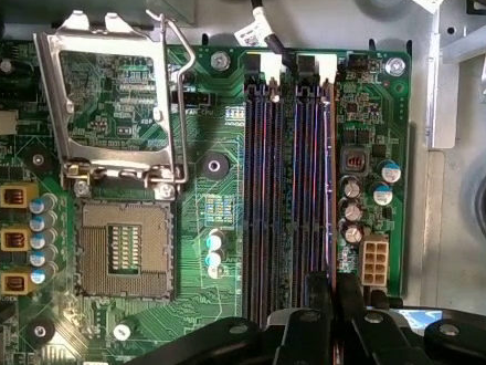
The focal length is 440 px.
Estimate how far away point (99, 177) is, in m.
0.179
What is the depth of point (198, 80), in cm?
17.9
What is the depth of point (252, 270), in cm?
18.0
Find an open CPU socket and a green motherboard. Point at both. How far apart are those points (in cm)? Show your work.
Open CPU socket: at (126, 247), depth ≈ 18.4 cm
Green motherboard: at (14, 102), depth ≈ 18.0 cm
Offset across the image ≈ 7.6 cm
Depth offset = 18.4 - 18.0 = 0.4 cm
Straight-line distance = √(offset across the image² + depth offset²) = √(7.6² + 0.4²) = 7.6 cm
